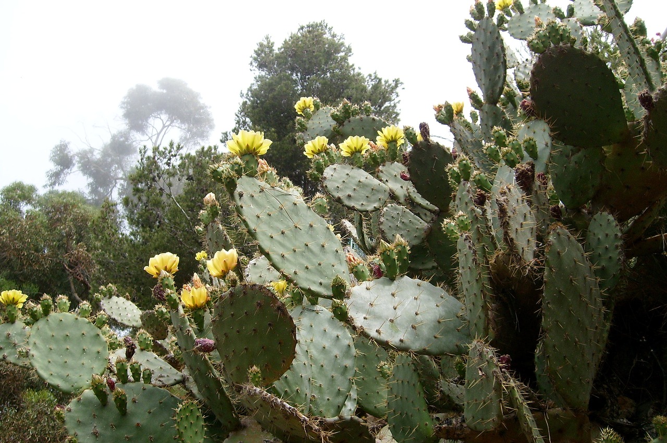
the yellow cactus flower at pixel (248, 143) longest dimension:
0.3 ft
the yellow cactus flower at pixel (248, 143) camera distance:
4.1 ft
